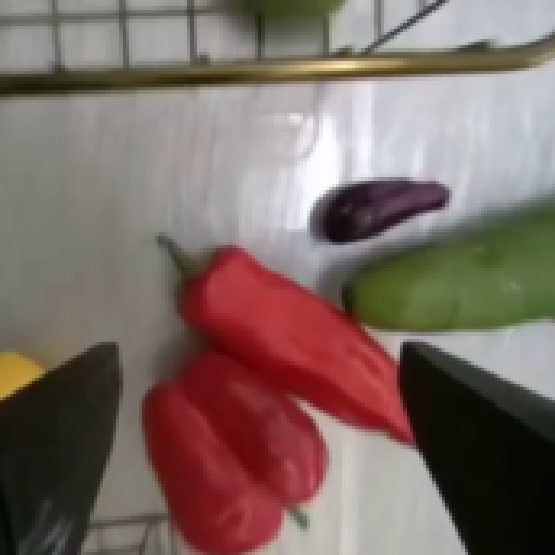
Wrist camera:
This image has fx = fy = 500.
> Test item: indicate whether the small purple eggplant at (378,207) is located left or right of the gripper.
right
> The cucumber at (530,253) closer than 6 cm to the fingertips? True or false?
false
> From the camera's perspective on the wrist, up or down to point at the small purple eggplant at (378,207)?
up
